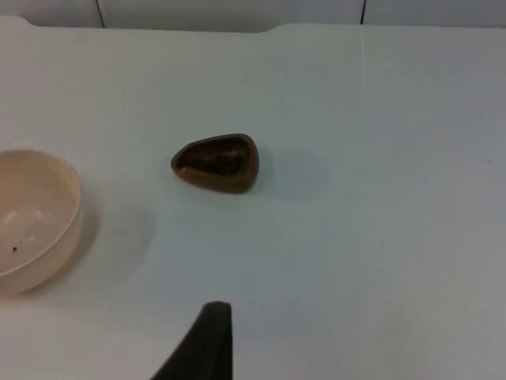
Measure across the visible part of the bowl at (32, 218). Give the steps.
Physical size: about 12.3 cm
Edge pixels: (41, 152), (41, 283)
Size in pixels = 283 - 152 = 131 px
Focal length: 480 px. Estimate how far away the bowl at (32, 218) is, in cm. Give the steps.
Distance from the camera = focal length * physical size / size in pixels = 480 * 12.3 / 131 = 45.1 cm
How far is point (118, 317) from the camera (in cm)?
42.1
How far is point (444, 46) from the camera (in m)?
0.677
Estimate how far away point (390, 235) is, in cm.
46.9
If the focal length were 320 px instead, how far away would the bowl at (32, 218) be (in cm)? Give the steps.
Distance from the camera = focal length * physical size / size in pixels = 320 * 12.3 / 131 = 30.0 cm
